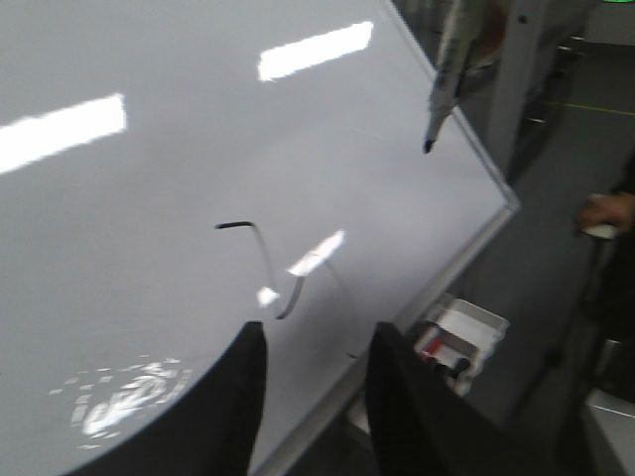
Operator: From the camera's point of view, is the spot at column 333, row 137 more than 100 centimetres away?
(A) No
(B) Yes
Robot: (A)
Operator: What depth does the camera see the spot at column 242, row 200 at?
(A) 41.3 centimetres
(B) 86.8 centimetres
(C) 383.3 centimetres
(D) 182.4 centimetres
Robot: (A)
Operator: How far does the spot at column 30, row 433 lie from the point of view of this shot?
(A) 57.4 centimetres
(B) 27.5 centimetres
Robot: (B)
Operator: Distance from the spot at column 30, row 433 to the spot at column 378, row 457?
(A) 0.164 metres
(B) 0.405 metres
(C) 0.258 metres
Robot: (C)
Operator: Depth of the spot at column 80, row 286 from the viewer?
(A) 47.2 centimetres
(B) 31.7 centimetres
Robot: (B)
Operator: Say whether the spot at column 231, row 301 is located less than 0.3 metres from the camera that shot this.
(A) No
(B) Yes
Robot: (A)
